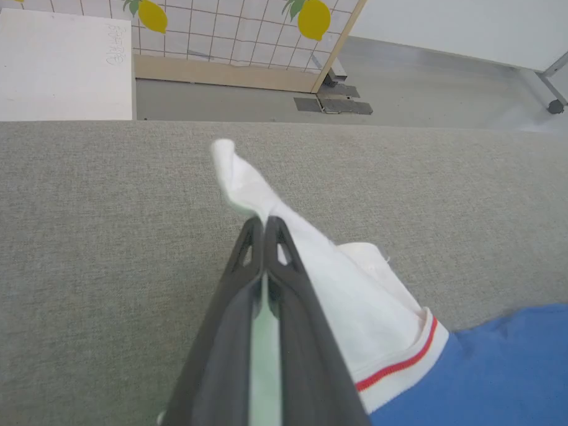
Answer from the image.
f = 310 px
The point at <115, 89> has a depth from the camera of 458mm.
The actual distance between the point at <115, 89> and the point at <526, 82> is close to 1715mm.
The range from the camera to the point at <386, 197> is 243mm.
The camera is separated from the point at <526, 82> by 1416mm.
Depth-wise, of the point at <121, 123> and the point at <420, 223>, the nearer is the point at <121, 123>.
The picture puts the point at <423, 196> at a depth of 258mm.
